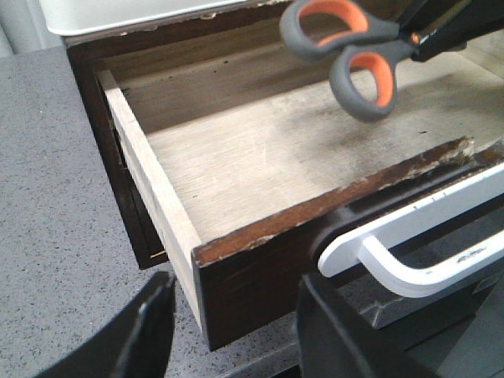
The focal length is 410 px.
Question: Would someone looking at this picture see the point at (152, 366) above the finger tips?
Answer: No

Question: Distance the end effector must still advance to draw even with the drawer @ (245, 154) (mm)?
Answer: Approx. 194 mm

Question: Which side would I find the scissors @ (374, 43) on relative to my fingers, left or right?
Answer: Right

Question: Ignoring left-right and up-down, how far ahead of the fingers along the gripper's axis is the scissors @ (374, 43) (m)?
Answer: Approx. 0.160 m

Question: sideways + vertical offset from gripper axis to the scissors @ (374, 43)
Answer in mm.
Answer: Right by 84 mm, then up by 63 mm

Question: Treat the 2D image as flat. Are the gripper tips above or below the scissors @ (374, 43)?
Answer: Below

